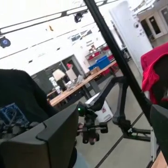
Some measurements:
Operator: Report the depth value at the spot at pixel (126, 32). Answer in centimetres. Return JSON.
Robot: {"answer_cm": 419}
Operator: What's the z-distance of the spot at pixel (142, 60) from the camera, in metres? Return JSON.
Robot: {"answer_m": 1.59}
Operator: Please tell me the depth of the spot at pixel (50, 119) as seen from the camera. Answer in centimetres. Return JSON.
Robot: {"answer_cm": 8}
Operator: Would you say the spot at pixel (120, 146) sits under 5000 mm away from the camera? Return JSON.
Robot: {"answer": true}
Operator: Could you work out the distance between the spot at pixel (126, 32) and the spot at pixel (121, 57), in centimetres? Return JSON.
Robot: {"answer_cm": 395}
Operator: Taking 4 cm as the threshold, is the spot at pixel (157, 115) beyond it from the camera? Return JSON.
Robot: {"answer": true}
